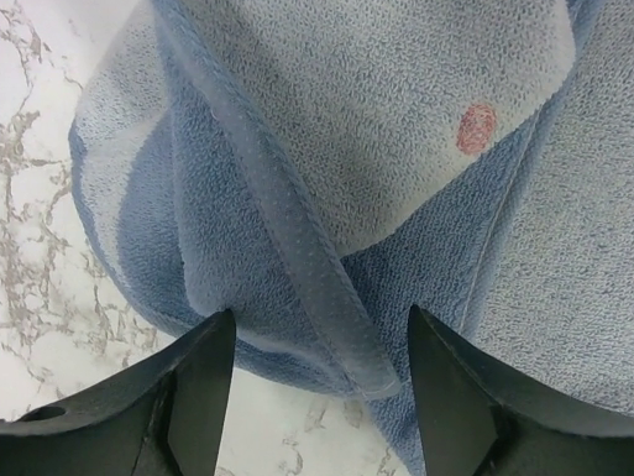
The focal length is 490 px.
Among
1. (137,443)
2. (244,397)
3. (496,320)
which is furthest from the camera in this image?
(244,397)

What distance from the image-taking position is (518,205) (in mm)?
155

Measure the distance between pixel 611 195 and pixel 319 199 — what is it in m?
0.096

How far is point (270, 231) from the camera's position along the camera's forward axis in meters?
0.127

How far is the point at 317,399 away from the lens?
181 millimetres

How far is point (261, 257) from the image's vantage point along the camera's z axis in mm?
131

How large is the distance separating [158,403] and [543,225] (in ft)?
0.429

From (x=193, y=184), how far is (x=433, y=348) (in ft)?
0.240

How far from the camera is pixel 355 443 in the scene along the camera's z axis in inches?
7.02

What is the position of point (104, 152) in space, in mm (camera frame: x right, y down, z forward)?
(-73, -29, 167)

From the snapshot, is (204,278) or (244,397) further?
(244,397)

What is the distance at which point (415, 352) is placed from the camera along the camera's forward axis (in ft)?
0.442

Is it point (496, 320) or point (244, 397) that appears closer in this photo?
point (496, 320)

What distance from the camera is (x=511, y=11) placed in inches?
4.27

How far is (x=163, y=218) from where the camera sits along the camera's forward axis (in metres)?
0.151

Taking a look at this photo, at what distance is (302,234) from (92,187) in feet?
0.272

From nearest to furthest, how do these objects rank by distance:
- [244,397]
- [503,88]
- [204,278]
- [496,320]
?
[503,88] < [204,278] < [496,320] < [244,397]

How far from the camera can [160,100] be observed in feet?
0.545

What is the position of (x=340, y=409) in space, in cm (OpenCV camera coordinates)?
(0.9, 6.5, 17.9)

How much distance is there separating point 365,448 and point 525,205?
10.5 cm

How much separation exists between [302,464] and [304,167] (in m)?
0.121

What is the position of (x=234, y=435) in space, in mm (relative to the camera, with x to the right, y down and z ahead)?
(-33, 79, 190)

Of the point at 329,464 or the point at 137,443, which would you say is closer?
the point at 137,443
